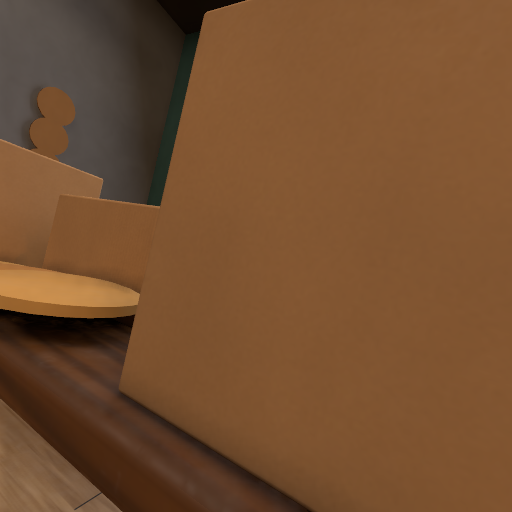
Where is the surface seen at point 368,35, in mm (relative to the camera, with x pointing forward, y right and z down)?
(295, 114, -224)

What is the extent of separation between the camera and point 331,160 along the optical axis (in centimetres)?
29.6

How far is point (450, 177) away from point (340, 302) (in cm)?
14.2

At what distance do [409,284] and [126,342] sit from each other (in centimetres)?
54.7

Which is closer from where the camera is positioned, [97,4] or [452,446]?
[452,446]

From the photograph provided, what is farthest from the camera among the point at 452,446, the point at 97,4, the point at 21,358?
the point at 97,4

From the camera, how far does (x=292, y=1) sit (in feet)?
1.125

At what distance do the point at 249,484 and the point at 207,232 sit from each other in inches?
10.59

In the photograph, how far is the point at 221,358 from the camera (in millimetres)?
326

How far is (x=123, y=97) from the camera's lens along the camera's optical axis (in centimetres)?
364.7

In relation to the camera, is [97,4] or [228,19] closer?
[228,19]

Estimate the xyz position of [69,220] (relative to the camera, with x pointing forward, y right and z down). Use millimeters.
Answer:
(862, -554, -105)

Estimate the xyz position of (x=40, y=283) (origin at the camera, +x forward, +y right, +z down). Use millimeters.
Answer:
(549, -408, 52)

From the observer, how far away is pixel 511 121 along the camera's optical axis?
23.1cm

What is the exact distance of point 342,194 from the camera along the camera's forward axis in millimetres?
286

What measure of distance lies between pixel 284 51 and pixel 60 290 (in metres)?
0.528

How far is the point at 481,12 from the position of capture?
250 mm

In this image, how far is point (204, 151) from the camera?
1.237 feet

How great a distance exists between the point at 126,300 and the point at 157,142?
164.63 inches

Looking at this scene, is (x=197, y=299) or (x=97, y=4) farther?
(x=97, y=4)

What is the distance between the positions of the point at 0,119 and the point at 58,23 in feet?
3.856

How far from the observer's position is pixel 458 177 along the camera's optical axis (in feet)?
0.797

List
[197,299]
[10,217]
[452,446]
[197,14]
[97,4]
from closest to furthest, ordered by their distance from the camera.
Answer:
[452,446], [197,299], [10,217], [97,4], [197,14]
